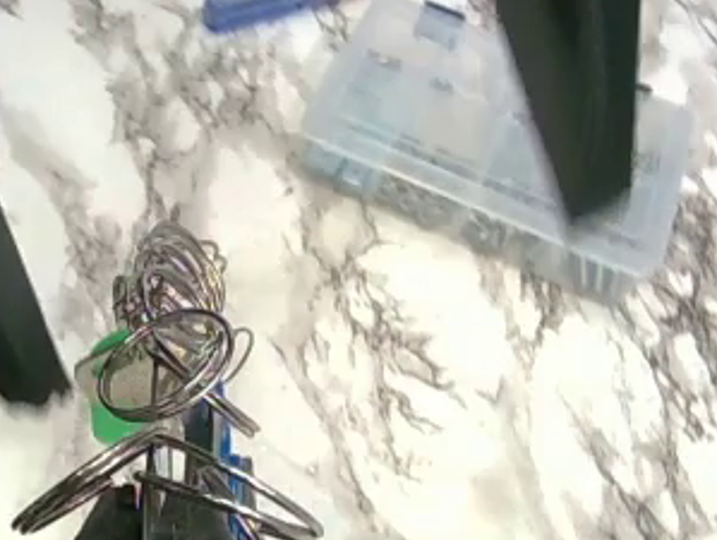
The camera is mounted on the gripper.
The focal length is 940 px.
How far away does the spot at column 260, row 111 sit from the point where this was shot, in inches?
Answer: About 22.5 in from the camera.
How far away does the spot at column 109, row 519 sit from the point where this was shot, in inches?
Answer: About 4.6 in from the camera.
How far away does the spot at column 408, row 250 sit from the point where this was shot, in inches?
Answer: About 20.9 in from the camera.
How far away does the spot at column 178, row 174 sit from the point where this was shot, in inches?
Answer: About 20.7 in from the camera.
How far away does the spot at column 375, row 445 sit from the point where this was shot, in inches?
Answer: About 17.5 in from the camera.
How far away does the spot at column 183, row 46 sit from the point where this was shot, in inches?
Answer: About 23.4 in from the camera.
